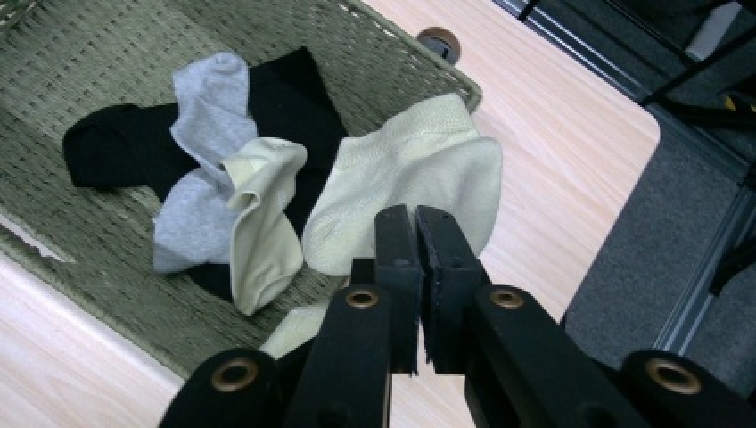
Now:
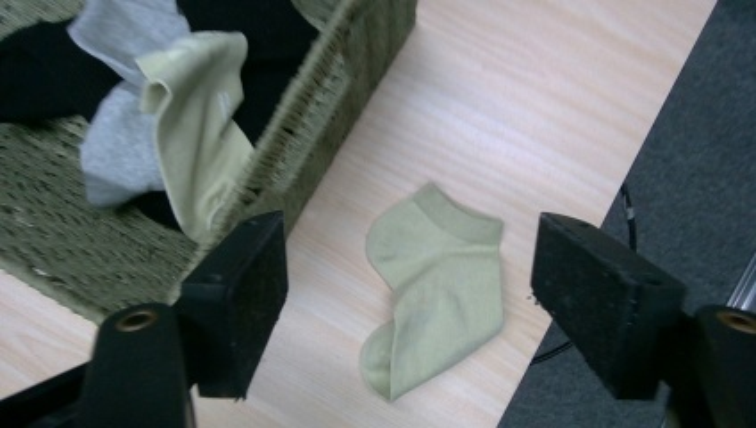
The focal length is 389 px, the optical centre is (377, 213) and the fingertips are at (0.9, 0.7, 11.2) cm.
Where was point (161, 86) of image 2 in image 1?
[253, 196]
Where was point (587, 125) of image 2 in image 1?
[551, 250]
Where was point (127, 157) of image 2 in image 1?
[195, 235]
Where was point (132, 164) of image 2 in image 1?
[198, 241]
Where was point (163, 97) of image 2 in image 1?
[251, 202]
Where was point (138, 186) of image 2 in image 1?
[198, 259]
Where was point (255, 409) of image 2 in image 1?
out of view
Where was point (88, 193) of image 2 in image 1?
[154, 260]
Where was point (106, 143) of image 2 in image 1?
[179, 221]
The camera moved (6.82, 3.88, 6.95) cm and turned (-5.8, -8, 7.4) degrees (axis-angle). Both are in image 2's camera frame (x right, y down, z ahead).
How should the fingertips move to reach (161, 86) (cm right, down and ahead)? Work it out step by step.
In image 1: (253, 196)
Lens distortion: small
Corrected for the turn = (253, 196) rotated by (5.8, 8, -7.4) degrees = (306, 170)
Parallax in x = 306 - 161 = 145 px
Pixels from centre = 306 - 377 = -71 px
Depth = (focal length * move right - pixels from centre * move ahead) / parallax = (389 * 6.82 - (-71) * 6.95) / 145 = (2652.98 - (-493.45)) / 145 = 3146.43 / 145 = 21.7 cm
Right of the camera ~ -12.2 cm
Down from the camera ~ -7.2 cm
From the fingertips = (right, down, depth) - fingertips = (-12.2, -7.2, 21.7) - (0.9, 0.7, 11.2) = (-13.1, -7.9, 10.5) cm
Between the fingers? no
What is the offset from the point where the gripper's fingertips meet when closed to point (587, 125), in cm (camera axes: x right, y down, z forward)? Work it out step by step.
In image 1: (551, 250)
Lens distortion: small
Corrected for the turn = (551, 250) rotated by (5.8, 8, -7.4) degrees = (622, 184)
Parallax in y = 184 - 125 = 59 px
Pixels from centre = 184 - 213 = -29 px
Depth = (focal length * move down - pixels from centre * move ahead) / parallax = (389 * 3.88 - (-29) * 6.95) / 59 = (1509.32 - (-201.55)) / 59 = 1710.87 / 59 = 29.0 cm
Right of the camera = (x - centre x) * depth / focal length = (587 - 377) * 29.0 / 389 = 15.7 cm
Down from the camera = (y - centre y) * depth / focal length = (125 - 213) * 29.0 / 389 = -6.6 cm
From the fingertips = (right, down, depth) - fingertips = (15.7, -6.6, 29.0) - (0.9, 0.7, 11.2) = (14.8, -7.3, 17.8) cm
Between the fingers? no
